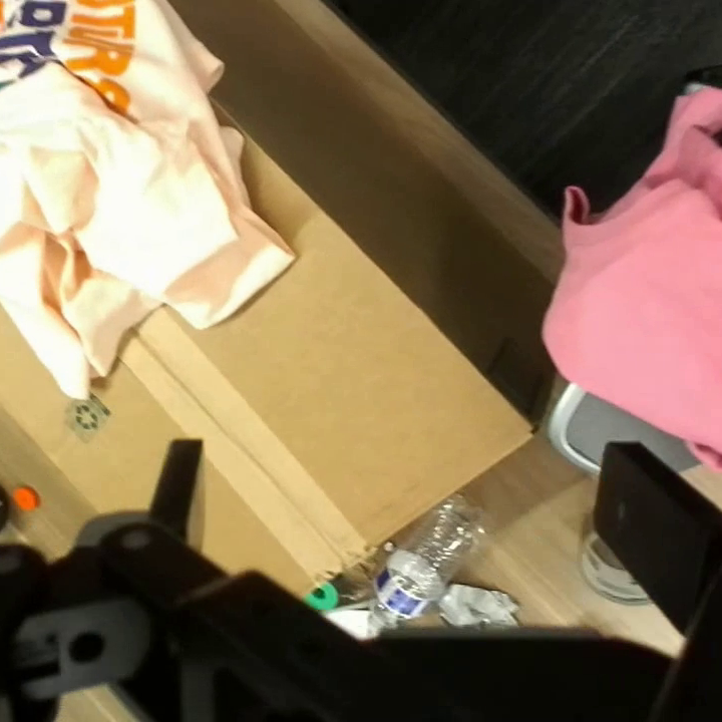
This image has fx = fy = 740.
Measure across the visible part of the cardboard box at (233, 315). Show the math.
Physical size ≈ 43.9 cm
Opposite edges: (28, 436), (451, 188)
Apparent size = √((451 − 28)² + (436 − 188)²) = 490 px
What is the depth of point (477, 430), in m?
0.469
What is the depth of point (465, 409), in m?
0.468
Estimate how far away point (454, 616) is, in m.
0.833
